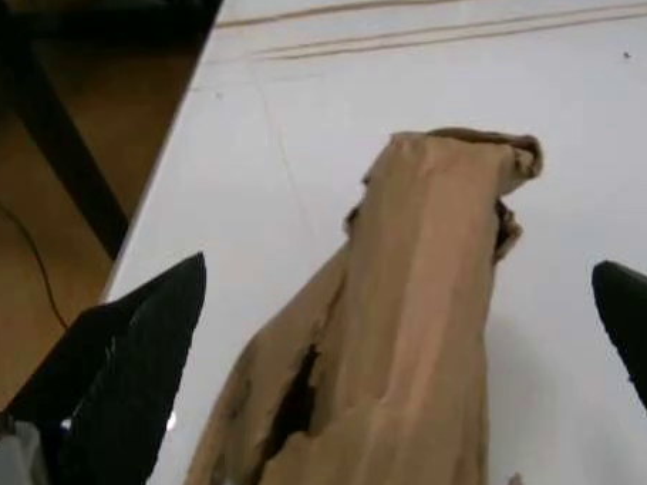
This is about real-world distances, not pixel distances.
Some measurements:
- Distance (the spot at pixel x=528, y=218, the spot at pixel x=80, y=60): 1.836 m
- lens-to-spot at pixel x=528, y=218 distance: 0.204 m
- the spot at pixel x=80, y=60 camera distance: 1.699 m
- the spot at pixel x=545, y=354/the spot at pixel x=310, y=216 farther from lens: the spot at pixel x=310, y=216
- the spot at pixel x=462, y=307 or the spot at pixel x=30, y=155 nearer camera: the spot at pixel x=462, y=307
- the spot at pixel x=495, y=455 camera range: 0.160 m
